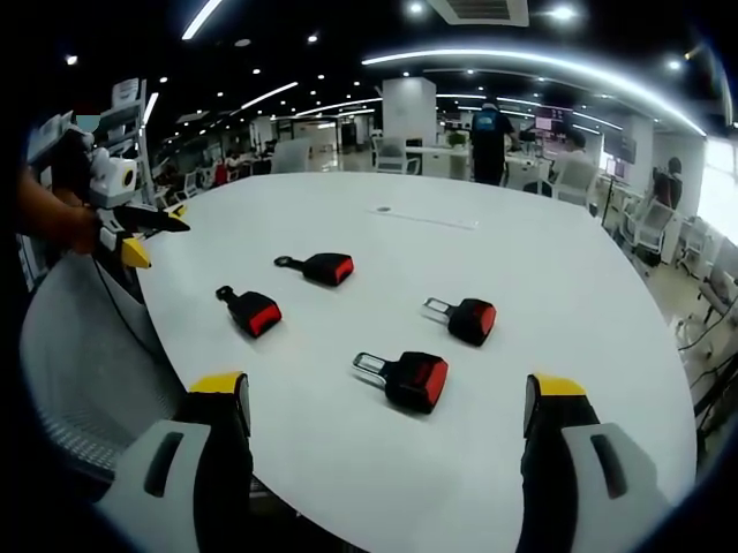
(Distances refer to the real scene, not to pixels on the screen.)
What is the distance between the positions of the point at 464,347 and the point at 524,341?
0.078 meters

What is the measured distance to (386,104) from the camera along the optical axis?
4.812 meters

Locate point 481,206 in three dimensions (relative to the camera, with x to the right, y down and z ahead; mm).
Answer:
(322, -202, 694)

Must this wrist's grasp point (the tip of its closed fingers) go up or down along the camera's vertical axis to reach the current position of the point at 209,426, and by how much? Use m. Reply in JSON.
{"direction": "up", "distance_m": 0.021}

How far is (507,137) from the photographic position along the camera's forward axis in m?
2.337

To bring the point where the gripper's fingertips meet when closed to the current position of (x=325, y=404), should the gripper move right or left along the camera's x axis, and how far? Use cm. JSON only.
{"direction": "left", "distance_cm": 5.2}

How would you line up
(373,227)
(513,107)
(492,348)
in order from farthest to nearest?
1. (513,107)
2. (373,227)
3. (492,348)

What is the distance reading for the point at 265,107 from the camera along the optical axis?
17.224ft

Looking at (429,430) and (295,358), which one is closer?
(429,430)

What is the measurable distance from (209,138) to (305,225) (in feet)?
22.862

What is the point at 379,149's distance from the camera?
325.3cm

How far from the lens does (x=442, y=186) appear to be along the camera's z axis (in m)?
0.950

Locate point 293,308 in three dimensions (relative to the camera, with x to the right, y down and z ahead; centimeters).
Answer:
(-11.7, 5.1, 32.1)

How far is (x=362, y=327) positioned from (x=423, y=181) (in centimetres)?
91.6

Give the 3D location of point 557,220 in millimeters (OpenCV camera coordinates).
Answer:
(567, -161, 607)

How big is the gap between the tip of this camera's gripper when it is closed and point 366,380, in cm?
10.7

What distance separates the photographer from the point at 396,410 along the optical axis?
0.191 m

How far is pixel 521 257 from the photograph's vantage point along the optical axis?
0.414 m

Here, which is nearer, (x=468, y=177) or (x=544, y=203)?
(x=544, y=203)

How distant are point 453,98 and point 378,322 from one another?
259.60 inches

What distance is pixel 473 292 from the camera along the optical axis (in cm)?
33.4

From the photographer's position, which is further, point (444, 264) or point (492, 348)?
point (444, 264)

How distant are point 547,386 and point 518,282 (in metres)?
0.330

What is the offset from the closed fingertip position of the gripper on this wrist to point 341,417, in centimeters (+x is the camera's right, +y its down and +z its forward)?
(-3.6, 6.7, 6.1)

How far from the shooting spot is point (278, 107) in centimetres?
540.9

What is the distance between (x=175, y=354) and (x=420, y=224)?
0.550 meters

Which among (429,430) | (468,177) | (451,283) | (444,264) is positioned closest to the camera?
(429,430)
